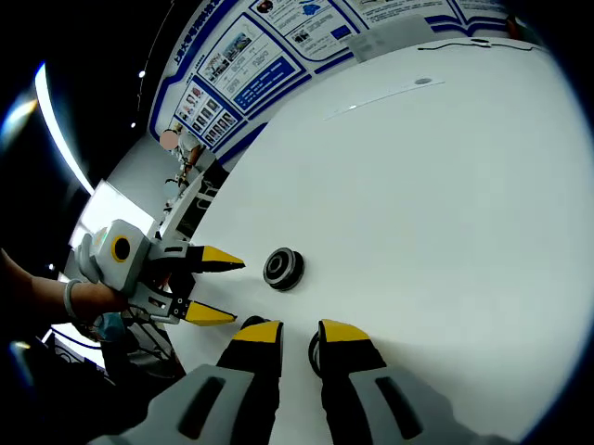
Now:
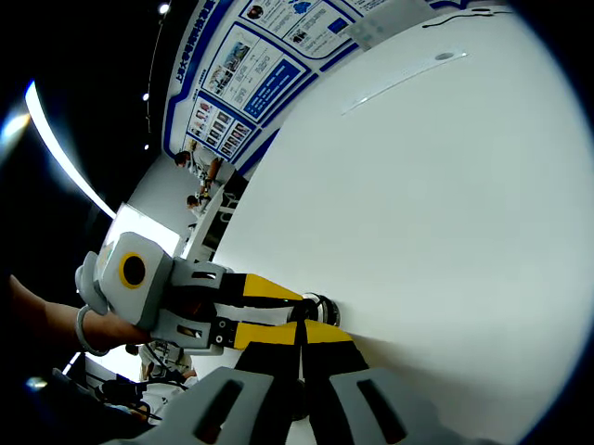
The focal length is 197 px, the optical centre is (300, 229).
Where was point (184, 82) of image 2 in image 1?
[181, 65]
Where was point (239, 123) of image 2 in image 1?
[227, 113]
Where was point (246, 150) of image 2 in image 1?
[229, 140]
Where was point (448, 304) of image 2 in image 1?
[381, 257]
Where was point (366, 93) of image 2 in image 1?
[349, 104]
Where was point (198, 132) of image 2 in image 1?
[185, 116]
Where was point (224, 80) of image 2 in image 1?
[220, 68]
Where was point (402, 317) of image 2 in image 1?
[348, 266]
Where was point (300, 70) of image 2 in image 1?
[295, 69]
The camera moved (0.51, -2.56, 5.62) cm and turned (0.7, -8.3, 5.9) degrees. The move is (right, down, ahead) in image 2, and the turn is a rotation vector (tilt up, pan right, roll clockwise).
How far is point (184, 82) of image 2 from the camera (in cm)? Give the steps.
In image 1: (181, 65)
Lens distortion: too large to triangulate
Depth by eye ≈ 183.4 cm
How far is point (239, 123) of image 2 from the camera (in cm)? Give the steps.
In image 1: (227, 113)
Lens distortion: too large to triangulate
Depth by eye ≈ 248.0 cm
